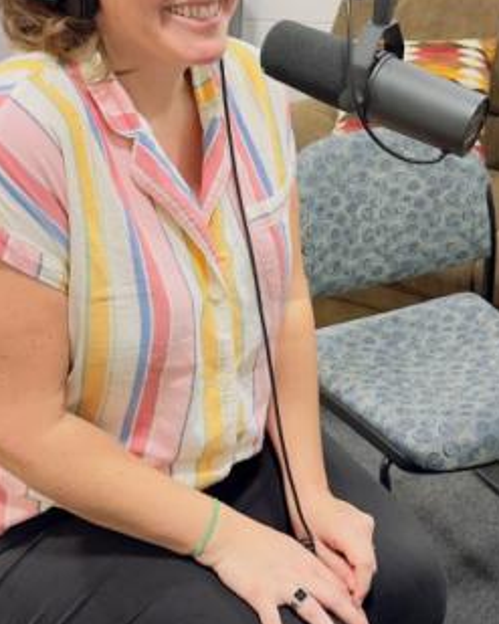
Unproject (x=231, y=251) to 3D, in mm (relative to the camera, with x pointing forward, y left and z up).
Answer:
(1236, 22, 75)

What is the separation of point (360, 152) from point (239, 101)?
706 millimetres

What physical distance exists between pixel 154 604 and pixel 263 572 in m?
0.12

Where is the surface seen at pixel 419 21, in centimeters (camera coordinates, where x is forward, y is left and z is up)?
(302, -52, 89)

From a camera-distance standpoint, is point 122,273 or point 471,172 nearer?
point 122,273

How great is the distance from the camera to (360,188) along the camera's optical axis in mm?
1981

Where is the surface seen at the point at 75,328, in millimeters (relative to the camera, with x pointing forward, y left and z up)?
(1134, 191, -16)

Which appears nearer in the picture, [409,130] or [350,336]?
[409,130]

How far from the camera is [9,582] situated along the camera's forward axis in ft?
3.84

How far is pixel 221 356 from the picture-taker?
1.23m

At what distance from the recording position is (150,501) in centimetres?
114

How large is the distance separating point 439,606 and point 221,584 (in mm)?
339

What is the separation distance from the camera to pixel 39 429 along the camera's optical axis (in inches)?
44.3

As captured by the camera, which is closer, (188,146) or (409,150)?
(188,146)

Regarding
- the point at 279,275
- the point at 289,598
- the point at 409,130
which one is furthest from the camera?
the point at 279,275

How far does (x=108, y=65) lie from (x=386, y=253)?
38.5 inches

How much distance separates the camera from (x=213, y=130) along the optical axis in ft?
4.10

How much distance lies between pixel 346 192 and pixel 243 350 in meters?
0.79

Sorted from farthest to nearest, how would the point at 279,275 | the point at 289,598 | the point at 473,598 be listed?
the point at 473,598, the point at 279,275, the point at 289,598

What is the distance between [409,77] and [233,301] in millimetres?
471

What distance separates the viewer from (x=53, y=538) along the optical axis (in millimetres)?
1193

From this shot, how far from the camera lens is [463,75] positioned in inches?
110

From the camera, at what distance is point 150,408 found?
120 centimetres
